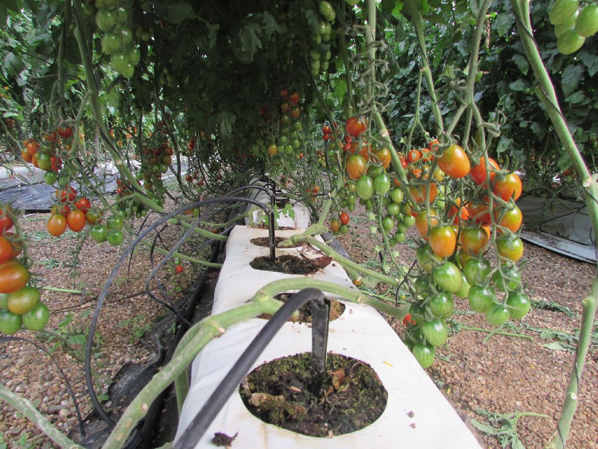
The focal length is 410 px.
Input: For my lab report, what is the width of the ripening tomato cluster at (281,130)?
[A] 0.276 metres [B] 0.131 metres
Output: B
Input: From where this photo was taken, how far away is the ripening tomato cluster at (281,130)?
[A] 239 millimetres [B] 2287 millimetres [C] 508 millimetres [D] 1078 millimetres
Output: D
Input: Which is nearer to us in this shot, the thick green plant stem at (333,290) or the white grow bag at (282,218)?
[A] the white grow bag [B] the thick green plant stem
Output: B
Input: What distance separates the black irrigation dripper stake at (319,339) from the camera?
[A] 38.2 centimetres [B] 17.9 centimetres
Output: A
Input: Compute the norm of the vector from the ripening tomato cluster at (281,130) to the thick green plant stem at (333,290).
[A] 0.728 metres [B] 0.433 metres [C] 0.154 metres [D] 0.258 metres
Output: A
